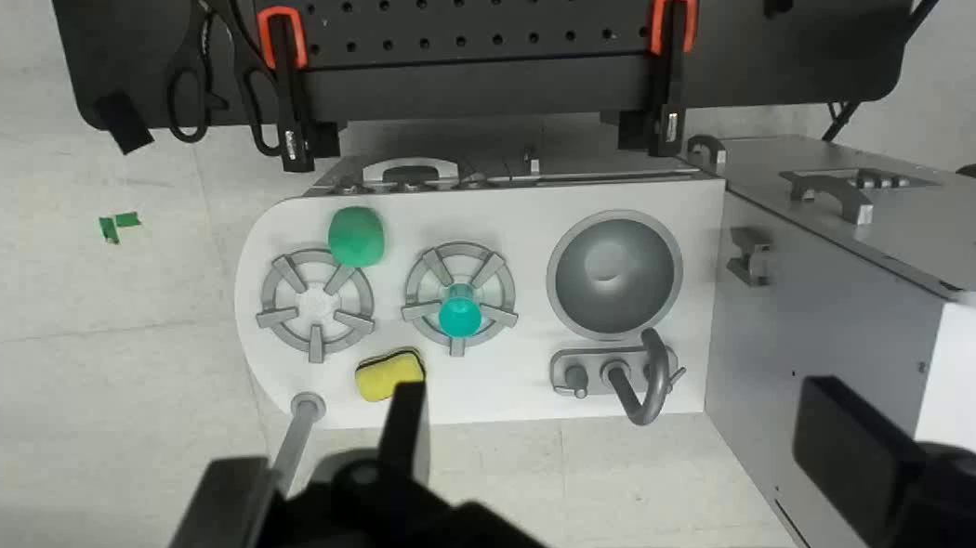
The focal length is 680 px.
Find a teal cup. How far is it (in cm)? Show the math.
Position in the image: (460, 316)
Edge pixels: (460, 283), (460, 338)
Apparent size = 338 − 283 = 55 px
Real size ≈ 6.6 cm
Depth = focal length × real size ÷ apparent size = 680 × 6.6 ÷ 55 = 81.6 cm
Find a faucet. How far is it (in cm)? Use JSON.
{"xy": [658, 377], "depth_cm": 72.1}
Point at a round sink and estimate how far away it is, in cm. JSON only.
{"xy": [610, 278], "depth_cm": 81.8}
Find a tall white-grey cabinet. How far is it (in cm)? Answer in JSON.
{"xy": [793, 344], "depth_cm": 65.2}
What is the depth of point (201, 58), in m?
0.493
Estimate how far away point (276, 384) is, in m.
0.860
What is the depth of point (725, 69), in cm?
56.7
